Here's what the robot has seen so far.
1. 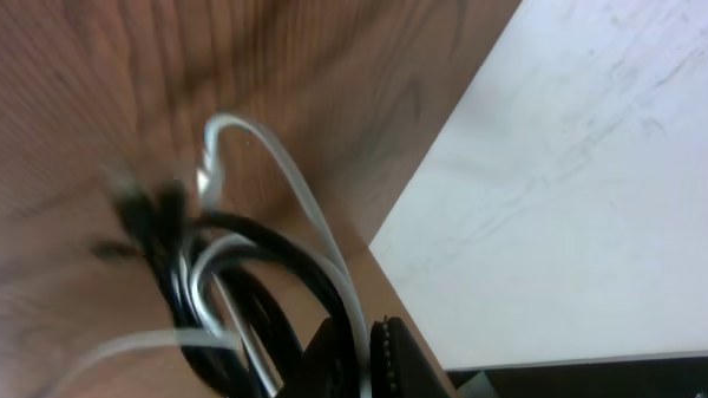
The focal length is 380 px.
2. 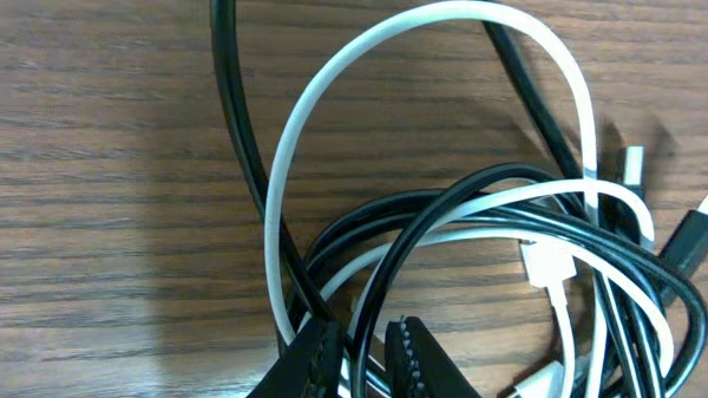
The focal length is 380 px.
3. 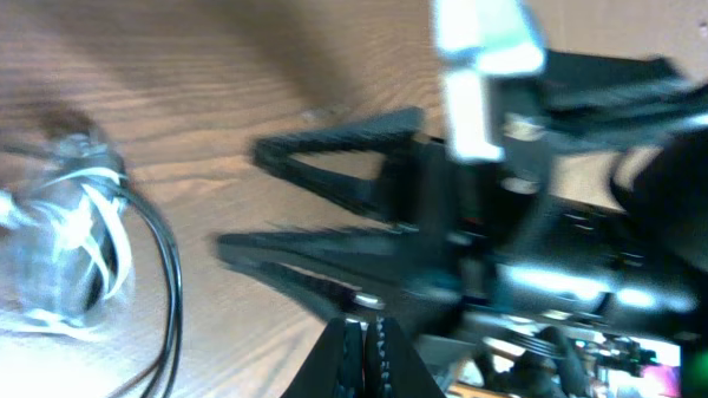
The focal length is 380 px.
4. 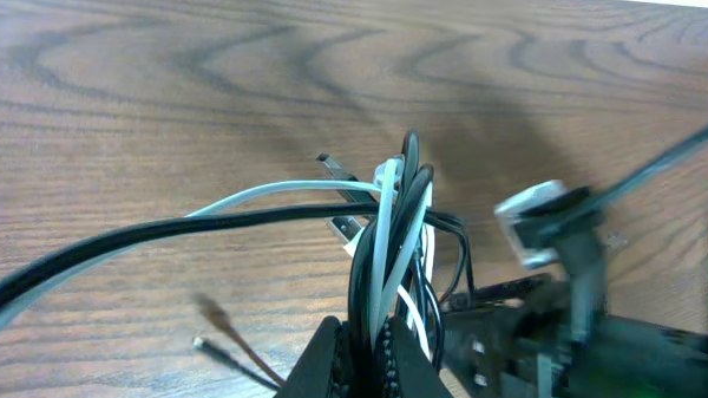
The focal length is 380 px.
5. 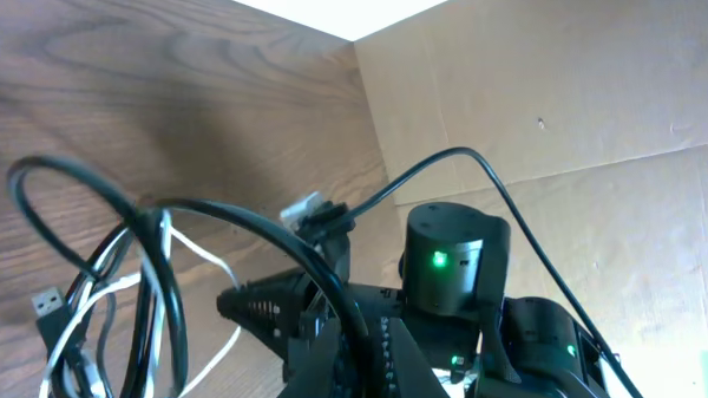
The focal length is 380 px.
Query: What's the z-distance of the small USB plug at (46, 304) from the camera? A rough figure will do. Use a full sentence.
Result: Relative to the camera, the small USB plug at (46, 304) sits at a depth of 29 cm.
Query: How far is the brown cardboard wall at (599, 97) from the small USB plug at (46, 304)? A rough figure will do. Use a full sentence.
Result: A straight line from the brown cardboard wall at (599, 97) to the small USB plug at (46, 304) would be 87 cm long.
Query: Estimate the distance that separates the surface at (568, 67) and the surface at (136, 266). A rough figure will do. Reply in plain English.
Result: Straight-line distance, the surface at (568, 67) to the surface at (136, 266): 79 cm.
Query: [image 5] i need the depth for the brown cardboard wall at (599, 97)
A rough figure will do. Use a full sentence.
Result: The camera sees the brown cardboard wall at (599, 97) at a depth of 72 cm.
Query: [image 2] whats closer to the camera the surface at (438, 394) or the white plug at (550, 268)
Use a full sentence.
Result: Weighing the surface at (438, 394) against the white plug at (550, 268) for camera distance, the nearer is the surface at (438, 394).
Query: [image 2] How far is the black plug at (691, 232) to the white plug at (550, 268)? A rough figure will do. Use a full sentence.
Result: The estimated distance from the white plug at (550, 268) to the black plug at (691, 232) is 5 cm.
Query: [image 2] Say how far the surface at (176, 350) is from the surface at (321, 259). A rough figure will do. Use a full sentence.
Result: The real-world distance between the surface at (176, 350) and the surface at (321, 259) is approximately 4 cm.
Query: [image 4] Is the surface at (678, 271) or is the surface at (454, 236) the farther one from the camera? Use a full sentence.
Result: Comparing the surface at (678, 271) with the surface at (454, 236), the object at greater depth is the surface at (678, 271).
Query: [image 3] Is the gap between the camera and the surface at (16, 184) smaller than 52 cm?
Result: Yes.
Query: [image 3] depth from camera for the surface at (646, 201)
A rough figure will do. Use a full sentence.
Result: The surface at (646, 201) is at a depth of 14 cm.
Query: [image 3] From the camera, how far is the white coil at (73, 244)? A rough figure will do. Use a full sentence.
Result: The white coil at (73, 244) has a depth from the camera of 26 cm.
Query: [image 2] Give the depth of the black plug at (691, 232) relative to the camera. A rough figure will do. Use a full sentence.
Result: From the lens, the black plug at (691, 232) is about 11 cm away.
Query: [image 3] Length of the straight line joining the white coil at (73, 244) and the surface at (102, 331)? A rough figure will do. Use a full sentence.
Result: The real-world distance between the white coil at (73, 244) and the surface at (102, 331) is approximately 7 cm.
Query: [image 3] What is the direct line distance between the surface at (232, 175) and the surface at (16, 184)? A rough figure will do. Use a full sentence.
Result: The 3D distance between the surface at (232, 175) and the surface at (16, 184) comes to 15 cm.
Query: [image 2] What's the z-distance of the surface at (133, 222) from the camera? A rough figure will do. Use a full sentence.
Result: The range from the camera to the surface at (133, 222) is 9 cm.
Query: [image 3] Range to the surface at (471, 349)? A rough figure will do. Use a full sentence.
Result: Measured from the camera, the surface at (471, 349) is 13 cm away.
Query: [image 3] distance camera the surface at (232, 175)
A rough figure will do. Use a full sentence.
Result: From the lens, the surface at (232, 175) is about 36 cm away.
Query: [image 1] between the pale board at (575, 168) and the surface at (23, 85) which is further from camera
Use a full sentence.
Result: Of the pale board at (575, 168) and the surface at (23, 85), the more remote from the camera is the pale board at (575, 168).
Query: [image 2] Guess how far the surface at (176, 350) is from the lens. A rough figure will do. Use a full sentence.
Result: The surface at (176, 350) appears at a camera distance of 10 cm.
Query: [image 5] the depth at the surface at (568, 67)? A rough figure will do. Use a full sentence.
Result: The estimated depth of the surface at (568, 67) from the camera is 73 cm.
